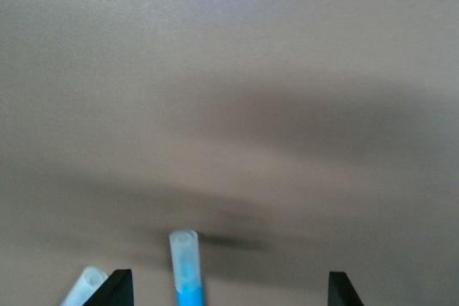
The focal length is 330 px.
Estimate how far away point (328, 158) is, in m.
0.172
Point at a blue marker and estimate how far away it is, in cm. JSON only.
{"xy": [184, 241], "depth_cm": 18.7}
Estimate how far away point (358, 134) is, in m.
0.167
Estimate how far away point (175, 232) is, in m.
0.188
